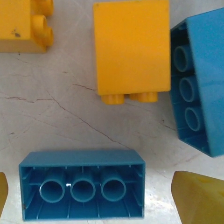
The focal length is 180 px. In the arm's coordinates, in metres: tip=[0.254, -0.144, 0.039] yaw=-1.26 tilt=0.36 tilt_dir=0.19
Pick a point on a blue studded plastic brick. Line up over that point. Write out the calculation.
Blue studded plastic brick: at (83, 184)
Going straight down, the gripper lands at: (89, 181)
Gap right in the image ≈ -0.002 m
Gap up in the image ≈ -0.004 m
Image right, in the arm's axes = (cos(yaw), sin(yaw)) = (cos(-1.26), sin(-1.26)) = (0.306, -0.952)
Image up, in the arm's axes = (-sin(yaw), cos(yaw)) = (0.952, 0.306)
Move = gap right · image right + gap up · image up = -0.002 · (0.306, -0.952) + (-0.004) · (0.952, 0.306) = (-0.004, 0.001) m
New position = tip + move = (0.254, -0.144) + (-0.004, 0.001) = (0.250, -0.143) m
Distance to move = √((-0.004)² + 0.001²) = 0.004 m
Lined up already (within 0.02 m)? 0.004 < 0.02, so yes
